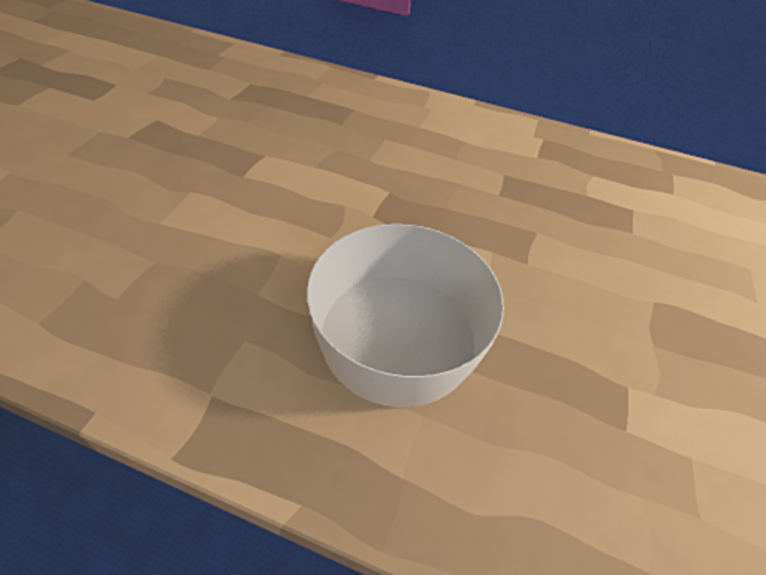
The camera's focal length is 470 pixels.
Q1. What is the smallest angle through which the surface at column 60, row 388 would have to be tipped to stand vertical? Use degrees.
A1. ~90°.

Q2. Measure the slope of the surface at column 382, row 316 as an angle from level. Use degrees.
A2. ~0°.

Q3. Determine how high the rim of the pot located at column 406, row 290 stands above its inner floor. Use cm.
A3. ~5.8 centimetres.

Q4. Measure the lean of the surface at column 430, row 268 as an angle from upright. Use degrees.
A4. ~10°.

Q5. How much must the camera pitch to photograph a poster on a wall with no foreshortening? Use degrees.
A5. ~50°.

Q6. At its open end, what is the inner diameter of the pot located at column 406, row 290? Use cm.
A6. ~14.5 centimetres.

